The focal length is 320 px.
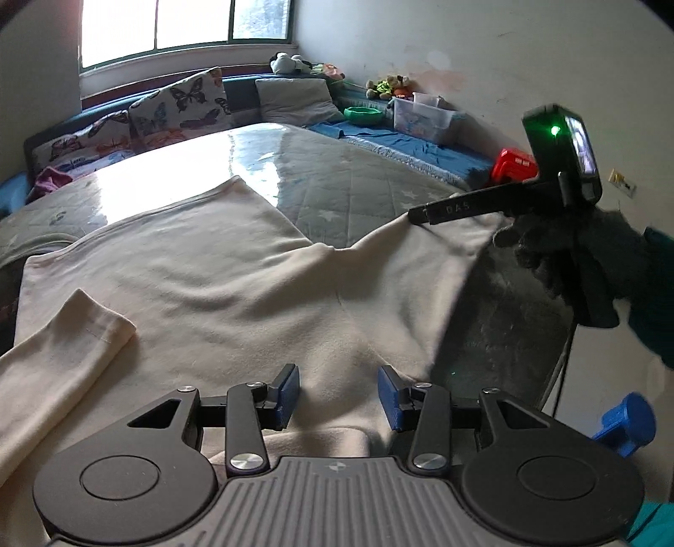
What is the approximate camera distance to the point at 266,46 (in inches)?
86.30

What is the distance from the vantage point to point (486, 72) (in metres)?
1.455

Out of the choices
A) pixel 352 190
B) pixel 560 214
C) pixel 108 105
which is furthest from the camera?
pixel 108 105

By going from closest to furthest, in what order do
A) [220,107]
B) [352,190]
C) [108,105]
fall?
[352,190] < [108,105] < [220,107]

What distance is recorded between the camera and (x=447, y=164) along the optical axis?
148.4cm

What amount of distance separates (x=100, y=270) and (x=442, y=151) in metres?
1.866

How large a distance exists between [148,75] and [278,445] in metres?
2.775

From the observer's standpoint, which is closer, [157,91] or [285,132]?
[285,132]

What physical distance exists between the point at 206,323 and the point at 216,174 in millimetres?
283

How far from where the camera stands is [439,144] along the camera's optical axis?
1.760 metres

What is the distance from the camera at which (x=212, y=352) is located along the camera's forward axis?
178 mm

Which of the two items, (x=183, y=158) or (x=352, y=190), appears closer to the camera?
(x=352, y=190)

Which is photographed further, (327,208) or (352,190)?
(352,190)

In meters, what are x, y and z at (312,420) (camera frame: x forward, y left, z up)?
(0.152, 0.013, -0.064)

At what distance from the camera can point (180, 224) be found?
11.11 inches

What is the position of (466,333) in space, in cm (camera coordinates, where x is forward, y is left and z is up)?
(21.3, -9.3, -2.8)

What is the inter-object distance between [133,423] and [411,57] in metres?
2.526

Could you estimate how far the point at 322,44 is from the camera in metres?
2.192

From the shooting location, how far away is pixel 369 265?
0.816 ft

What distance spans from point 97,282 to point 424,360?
10.54 inches

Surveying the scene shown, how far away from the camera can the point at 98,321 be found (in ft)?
0.560

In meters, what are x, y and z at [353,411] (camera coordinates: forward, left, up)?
(0.159, -0.008, -0.061)

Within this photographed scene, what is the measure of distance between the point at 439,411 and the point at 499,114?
215.5cm
